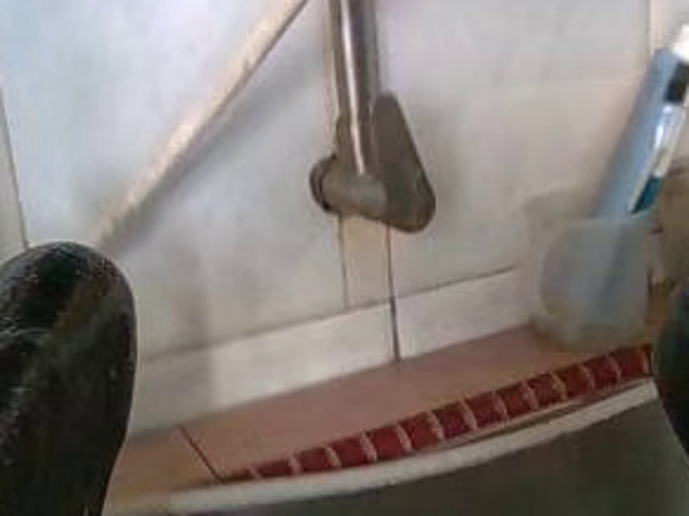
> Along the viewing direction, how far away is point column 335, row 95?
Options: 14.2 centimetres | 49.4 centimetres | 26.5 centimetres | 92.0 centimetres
49.4 centimetres
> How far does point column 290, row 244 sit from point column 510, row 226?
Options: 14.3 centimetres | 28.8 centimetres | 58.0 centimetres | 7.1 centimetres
14.3 centimetres
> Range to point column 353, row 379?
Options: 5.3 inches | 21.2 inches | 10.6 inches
21.2 inches
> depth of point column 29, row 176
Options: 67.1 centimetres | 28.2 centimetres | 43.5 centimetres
43.5 centimetres
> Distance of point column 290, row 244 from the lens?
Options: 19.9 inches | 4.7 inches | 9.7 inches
19.9 inches
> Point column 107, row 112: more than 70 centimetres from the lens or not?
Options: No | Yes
No
